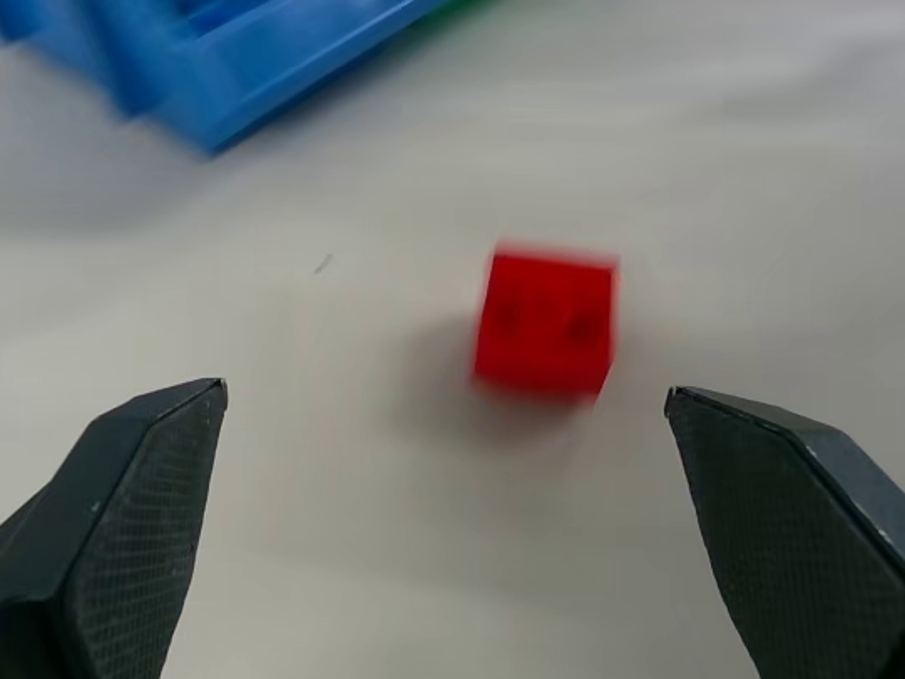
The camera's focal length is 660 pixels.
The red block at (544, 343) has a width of 1.2 inches.
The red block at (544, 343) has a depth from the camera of 6.1 inches.
